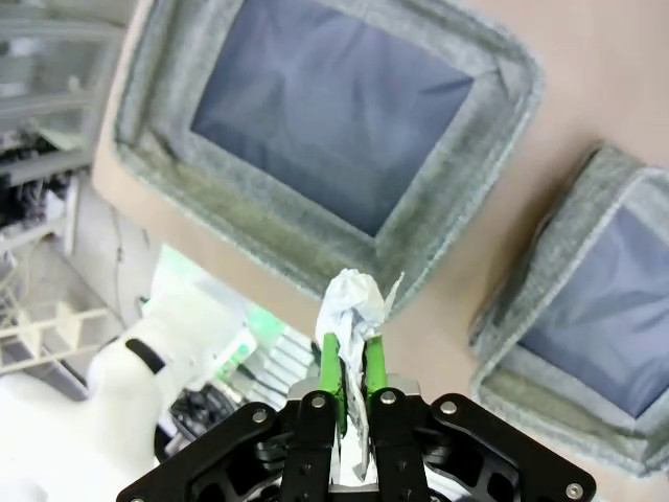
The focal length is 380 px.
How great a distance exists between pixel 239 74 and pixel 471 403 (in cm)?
31.6

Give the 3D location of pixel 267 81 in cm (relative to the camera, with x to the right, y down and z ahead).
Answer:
(-5.7, -15.4, 30.3)

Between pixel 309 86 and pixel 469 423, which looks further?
pixel 309 86

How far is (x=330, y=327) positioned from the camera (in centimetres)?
13.8

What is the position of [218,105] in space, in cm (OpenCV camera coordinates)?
(-10.5, -14.3, 32.3)

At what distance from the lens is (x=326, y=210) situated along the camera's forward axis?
0.33m

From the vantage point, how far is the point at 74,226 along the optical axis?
1.73 meters

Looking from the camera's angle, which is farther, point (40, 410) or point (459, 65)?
point (40, 410)

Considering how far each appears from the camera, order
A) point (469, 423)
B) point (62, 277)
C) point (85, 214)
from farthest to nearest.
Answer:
point (62, 277), point (85, 214), point (469, 423)

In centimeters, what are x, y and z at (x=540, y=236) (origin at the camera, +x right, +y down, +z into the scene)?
(15.1, -1.7, 25.1)

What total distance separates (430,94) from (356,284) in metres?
0.20

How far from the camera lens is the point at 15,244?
4.449 ft

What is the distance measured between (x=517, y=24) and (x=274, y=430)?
30.6 cm

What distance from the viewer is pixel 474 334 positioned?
326 mm

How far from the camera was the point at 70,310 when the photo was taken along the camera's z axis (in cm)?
188.5

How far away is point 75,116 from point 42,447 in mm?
1488

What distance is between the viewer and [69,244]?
175.3 cm

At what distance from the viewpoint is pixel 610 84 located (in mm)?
221

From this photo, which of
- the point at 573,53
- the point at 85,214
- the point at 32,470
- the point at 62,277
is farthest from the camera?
the point at 62,277

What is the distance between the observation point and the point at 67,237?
173.8 centimetres

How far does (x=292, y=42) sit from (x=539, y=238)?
0.819 ft

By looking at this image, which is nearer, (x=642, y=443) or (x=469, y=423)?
(x=469, y=423)

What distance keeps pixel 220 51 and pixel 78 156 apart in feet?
4.66
